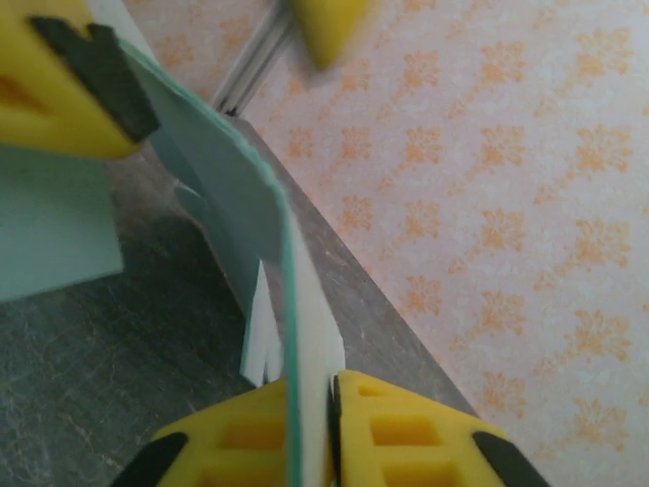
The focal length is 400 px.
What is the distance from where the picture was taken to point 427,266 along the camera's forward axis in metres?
0.497

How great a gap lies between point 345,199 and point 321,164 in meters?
0.065

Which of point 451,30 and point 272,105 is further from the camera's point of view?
point 272,105

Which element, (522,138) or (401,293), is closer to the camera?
(522,138)

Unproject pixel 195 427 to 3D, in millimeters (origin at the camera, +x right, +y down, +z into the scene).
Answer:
(-22, 31, 65)

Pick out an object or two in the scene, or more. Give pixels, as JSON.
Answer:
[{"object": "paper box", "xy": [228, 193]}]

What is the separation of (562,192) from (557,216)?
0.026 metres

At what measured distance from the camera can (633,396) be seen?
39.1 cm

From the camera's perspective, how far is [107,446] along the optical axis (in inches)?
7.94

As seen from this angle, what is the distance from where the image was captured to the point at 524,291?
439 mm

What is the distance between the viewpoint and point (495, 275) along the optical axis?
0.455m

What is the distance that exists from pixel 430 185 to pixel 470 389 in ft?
0.825

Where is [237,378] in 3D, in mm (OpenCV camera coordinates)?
(-65, 99, 282)

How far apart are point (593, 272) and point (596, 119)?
156 mm

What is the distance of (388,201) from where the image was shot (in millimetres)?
522

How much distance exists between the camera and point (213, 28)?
54.5 centimetres

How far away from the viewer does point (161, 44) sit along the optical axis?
20.31 inches

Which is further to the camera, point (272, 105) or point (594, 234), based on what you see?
point (272, 105)
